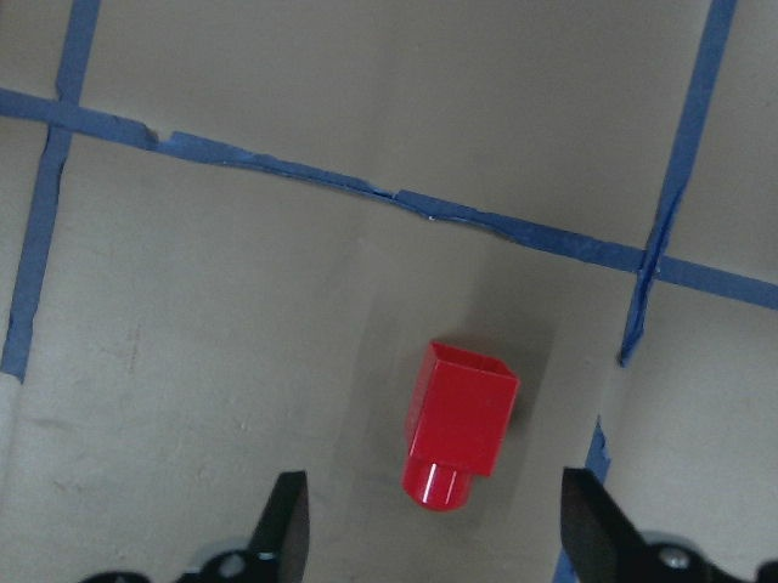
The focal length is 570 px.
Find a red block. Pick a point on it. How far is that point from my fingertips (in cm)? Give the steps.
Where the fingertips would meet: pixel (433, 494), depth ≈ 16.0 cm
Red block: pixel (466, 391), depth ≈ 19.7 cm
Ahead = object depth − fingertip depth = 19.7 − 16.0 = 3.7 cm
Right of the fingertips ≈ 1.4 cm
Down from the fingertips ≈ -2.3 cm
Straight-line distance = √(ahead² + right² + down²) = √(3.7² + 1.4² + (-2.3)²) = 4.6 cm
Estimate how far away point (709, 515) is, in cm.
23.9
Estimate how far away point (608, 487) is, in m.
0.24
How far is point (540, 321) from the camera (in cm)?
22.8
